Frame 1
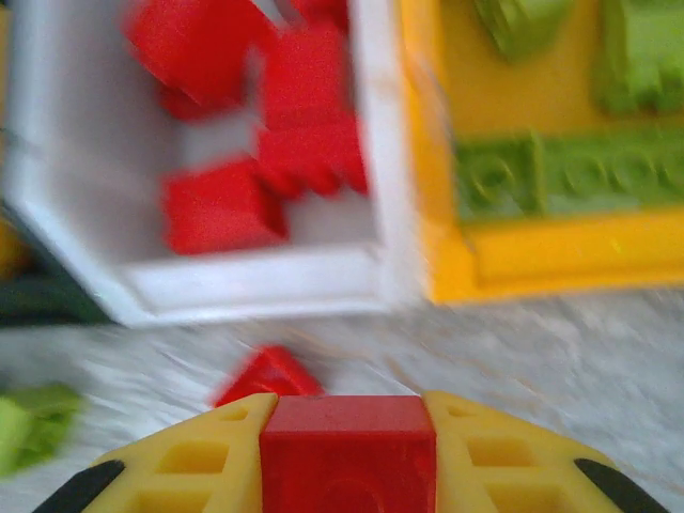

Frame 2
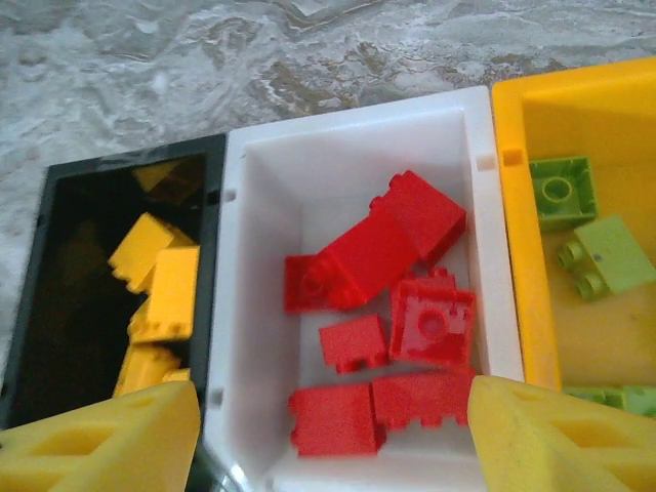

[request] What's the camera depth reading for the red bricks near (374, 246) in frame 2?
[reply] Around 0.190 m.
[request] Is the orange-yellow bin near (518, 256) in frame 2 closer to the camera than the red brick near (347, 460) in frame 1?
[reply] Nope.
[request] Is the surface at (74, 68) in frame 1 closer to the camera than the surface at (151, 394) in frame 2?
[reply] Nope.
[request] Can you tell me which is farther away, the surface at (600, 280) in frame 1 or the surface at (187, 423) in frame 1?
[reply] The surface at (600, 280) in frame 1.
